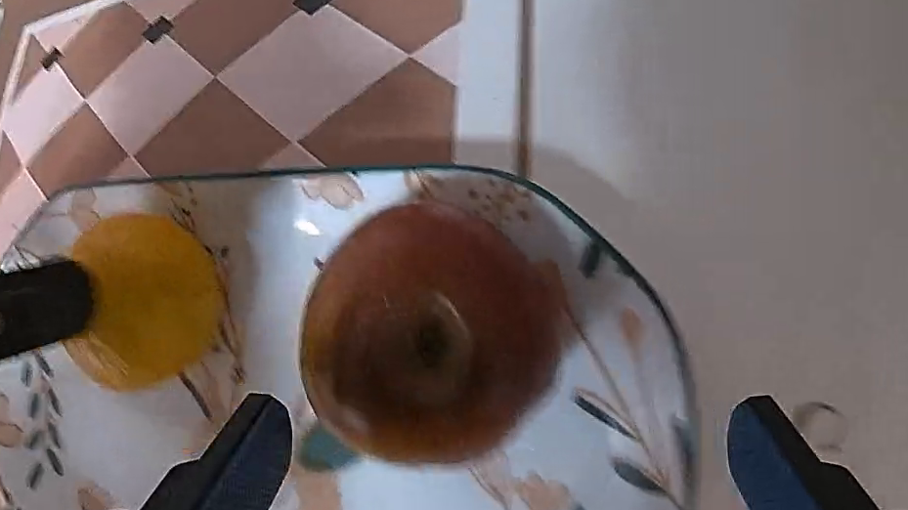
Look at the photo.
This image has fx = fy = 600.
A vertical line sweeps across the photo from right to left. Which does it reach last, the brown fruit seen at x=426, y=338 or the yellow lemon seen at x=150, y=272? -> The yellow lemon.
Suppose the left side of the image were blacked out. Would the yellow lemon be hidden? -> Yes.
